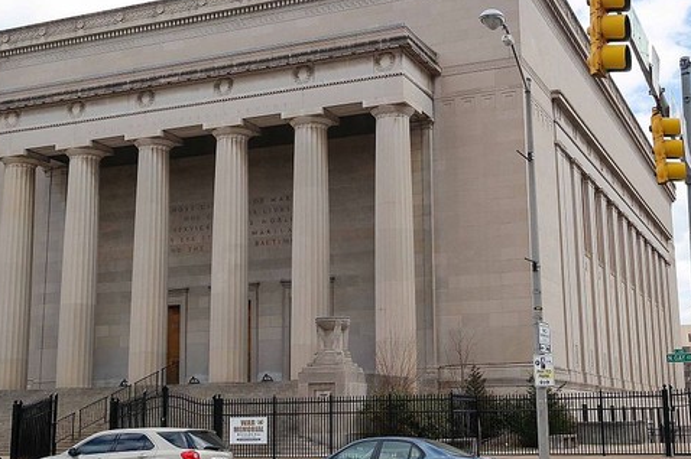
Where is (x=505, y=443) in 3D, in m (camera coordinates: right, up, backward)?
(4.98, -6.69, -30.80)

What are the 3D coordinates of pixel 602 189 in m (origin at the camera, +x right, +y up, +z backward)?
(14.39, 2.23, -55.13)

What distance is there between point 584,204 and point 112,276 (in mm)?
24063

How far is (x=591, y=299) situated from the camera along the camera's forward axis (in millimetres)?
48808

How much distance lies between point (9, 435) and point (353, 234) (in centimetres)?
1618

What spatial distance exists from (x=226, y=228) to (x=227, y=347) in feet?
15.8

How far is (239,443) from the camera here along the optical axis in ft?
92.9

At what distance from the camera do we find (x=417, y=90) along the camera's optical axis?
39922 mm

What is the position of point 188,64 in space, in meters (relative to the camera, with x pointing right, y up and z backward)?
(-7.33, 7.76, -47.06)

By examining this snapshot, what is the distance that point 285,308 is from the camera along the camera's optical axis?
44.2 metres

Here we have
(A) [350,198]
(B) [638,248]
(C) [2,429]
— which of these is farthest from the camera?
(B) [638,248]

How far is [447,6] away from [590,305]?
53.6ft

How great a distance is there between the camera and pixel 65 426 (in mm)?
37200

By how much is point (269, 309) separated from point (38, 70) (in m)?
18.6

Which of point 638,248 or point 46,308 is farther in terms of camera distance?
point 638,248

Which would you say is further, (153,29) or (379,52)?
(153,29)

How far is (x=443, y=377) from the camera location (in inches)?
1526

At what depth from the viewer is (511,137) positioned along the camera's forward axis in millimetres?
39914

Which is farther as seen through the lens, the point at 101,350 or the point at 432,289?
the point at 101,350

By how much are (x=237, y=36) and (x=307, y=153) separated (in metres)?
10.1

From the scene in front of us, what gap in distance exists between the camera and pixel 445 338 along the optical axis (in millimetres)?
39479

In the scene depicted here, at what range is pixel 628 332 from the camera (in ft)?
192

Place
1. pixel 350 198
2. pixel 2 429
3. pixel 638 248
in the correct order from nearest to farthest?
pixel 2 429
pixel 350 198
pixel 638 248
